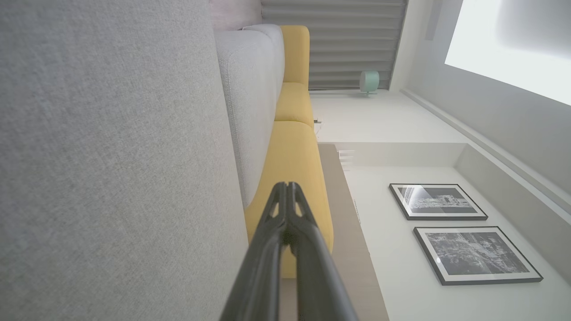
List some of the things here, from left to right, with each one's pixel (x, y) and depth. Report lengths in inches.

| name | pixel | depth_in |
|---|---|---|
| grey window blind | [348, 38] | 129.6 |
| light green lamp | [369, 80] | 120.1 |
| black framed picture | [416, 202] | 68.4 |
| black framed picture | [483, 255] | 52.5 |

